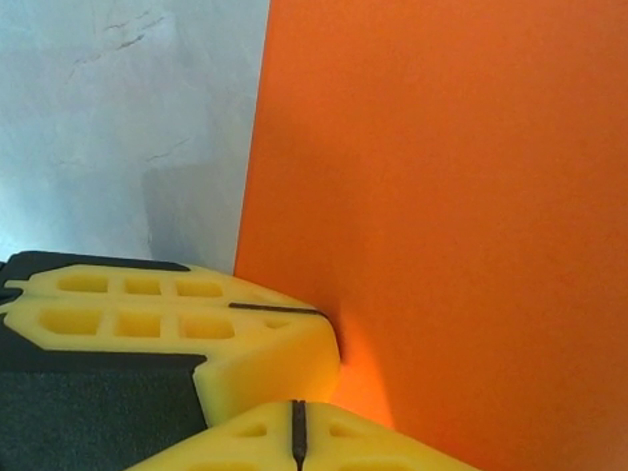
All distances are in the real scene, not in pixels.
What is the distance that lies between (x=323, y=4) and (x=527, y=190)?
0.155 ft

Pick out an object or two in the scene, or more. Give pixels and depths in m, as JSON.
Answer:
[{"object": "orange sheet", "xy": [499, 178], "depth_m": 0.087}]

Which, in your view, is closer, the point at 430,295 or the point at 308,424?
the point at 308,424

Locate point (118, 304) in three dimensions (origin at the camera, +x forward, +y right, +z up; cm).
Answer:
(9.9, -3.8, -1.3)

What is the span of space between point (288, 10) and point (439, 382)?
0.078m

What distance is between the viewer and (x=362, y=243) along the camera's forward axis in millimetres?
105

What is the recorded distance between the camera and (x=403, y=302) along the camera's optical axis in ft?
0.344

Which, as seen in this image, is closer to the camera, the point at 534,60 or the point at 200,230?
the point at 534,60

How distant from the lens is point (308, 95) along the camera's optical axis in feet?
0.329

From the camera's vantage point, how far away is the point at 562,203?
83mm

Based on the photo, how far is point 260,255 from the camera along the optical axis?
12.1 centimetres

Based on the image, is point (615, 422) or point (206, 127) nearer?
point (615, 422)

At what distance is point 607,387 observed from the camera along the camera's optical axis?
8.9cm

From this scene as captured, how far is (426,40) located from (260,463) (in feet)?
0.226

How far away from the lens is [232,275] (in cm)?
12.8

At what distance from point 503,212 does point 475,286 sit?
1.5 cm

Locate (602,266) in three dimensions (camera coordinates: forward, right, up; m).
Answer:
(0.083, 0.045, -0.005)

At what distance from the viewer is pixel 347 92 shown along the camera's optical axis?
96 mm
